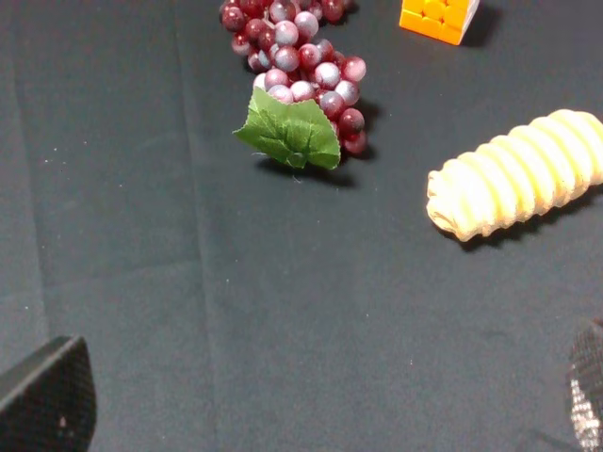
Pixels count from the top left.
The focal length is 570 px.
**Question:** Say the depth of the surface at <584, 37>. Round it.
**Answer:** Around 52 cm.

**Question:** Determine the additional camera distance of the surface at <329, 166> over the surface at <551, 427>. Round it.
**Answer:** 7 cm, approximately.

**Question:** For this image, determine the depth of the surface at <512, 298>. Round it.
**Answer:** I'd estimate 39 cm.

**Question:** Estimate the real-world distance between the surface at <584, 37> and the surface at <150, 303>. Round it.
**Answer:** It's about 44 cm.

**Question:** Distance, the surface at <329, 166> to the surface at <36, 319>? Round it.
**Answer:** About 22 cm.

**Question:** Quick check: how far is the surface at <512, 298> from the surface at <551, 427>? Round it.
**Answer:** Around 8 cm, point to point.

